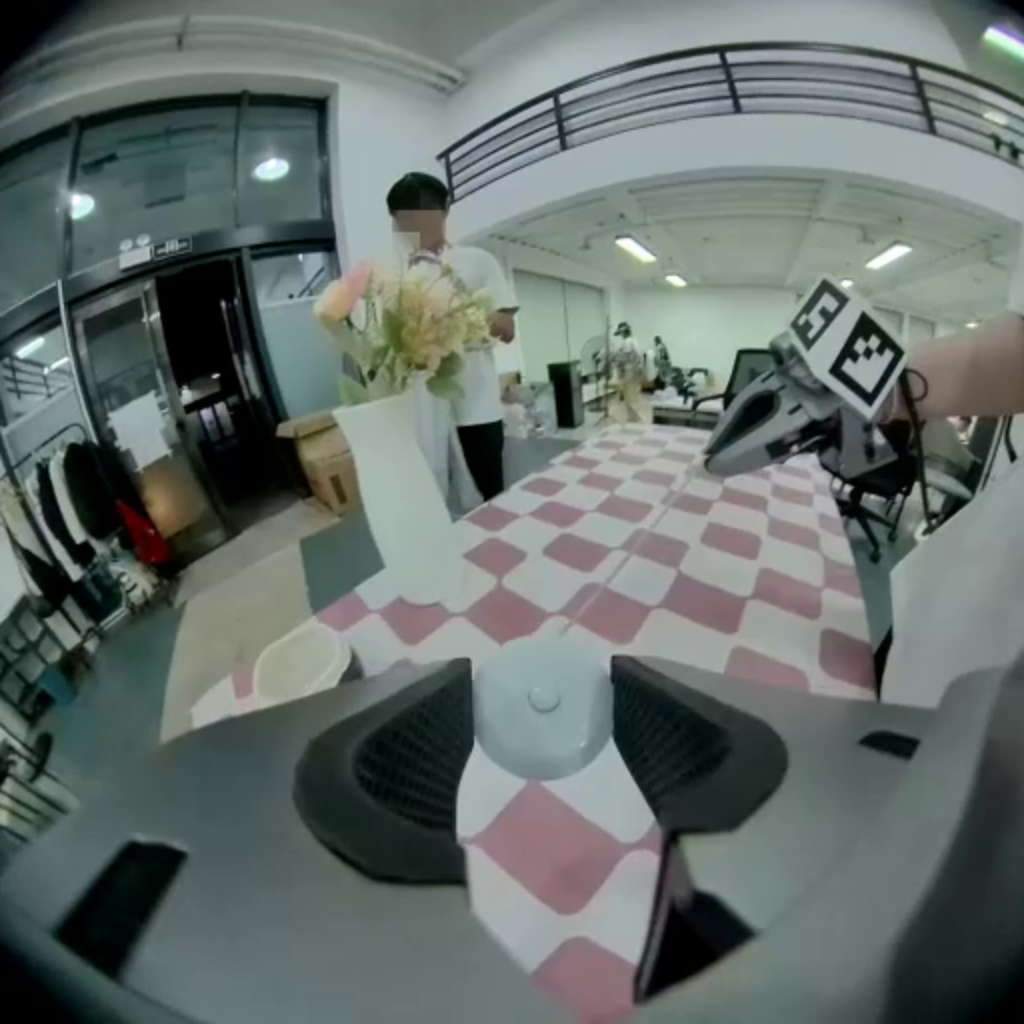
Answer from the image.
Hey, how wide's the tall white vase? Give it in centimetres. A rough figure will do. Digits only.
8
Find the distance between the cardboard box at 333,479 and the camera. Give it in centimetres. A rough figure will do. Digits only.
208
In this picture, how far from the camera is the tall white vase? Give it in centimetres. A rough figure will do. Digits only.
30
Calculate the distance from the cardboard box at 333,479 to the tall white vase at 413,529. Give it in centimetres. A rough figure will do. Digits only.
233
